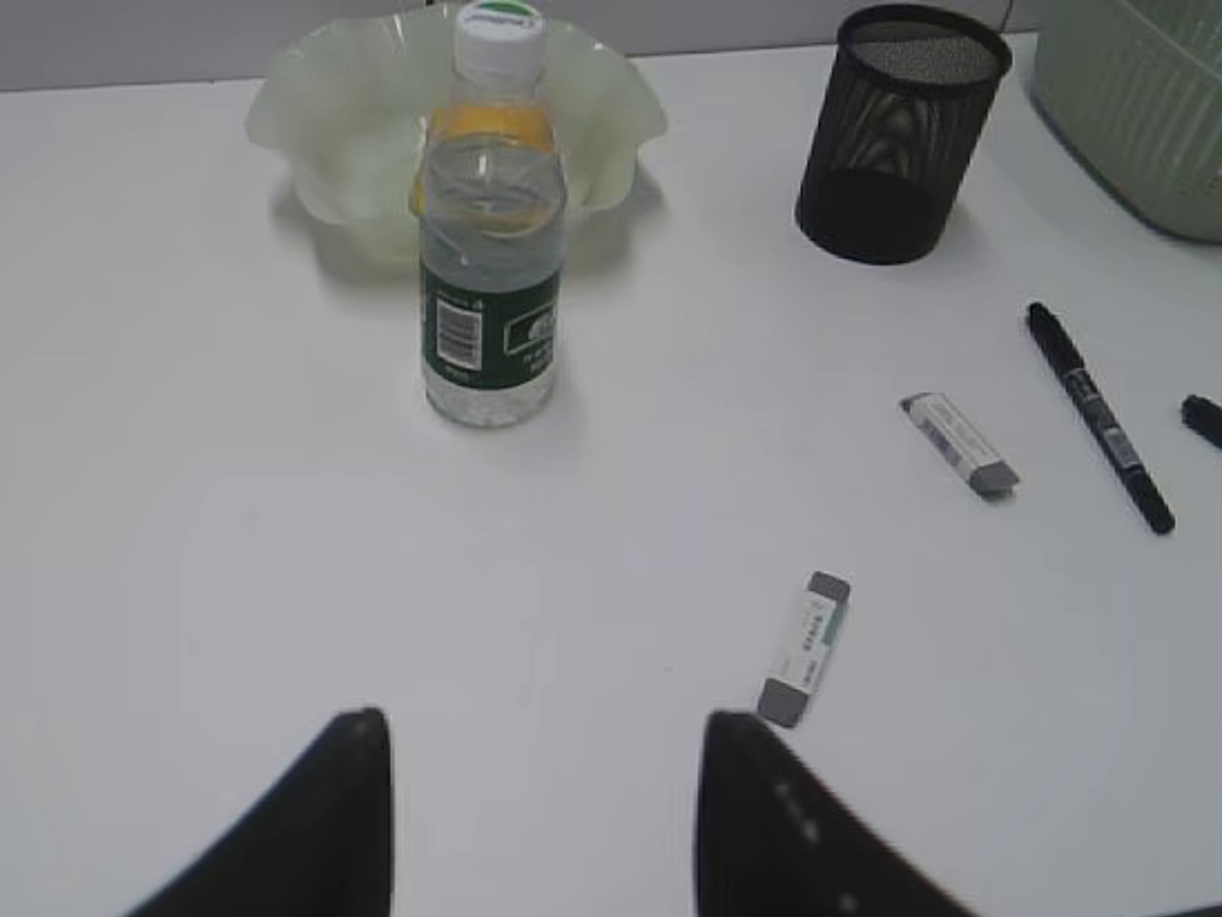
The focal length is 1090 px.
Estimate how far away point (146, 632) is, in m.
0.407
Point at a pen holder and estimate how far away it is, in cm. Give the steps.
Position in the image: (897, 134)
Edges: (819, 116), (973, 153)
Apparent span = sqrt((973 - 819)^2 + (153 - 116)^2) = 158 px
Actual span: about 7.5 cm
Distance from the camera = focal length * actual span / apparent span = 1090 * 7.5 / 158 = 51.7 cm
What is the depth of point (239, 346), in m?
0.512
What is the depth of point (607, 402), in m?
0.495
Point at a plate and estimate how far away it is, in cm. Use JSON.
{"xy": [306, 123], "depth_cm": 57.5}
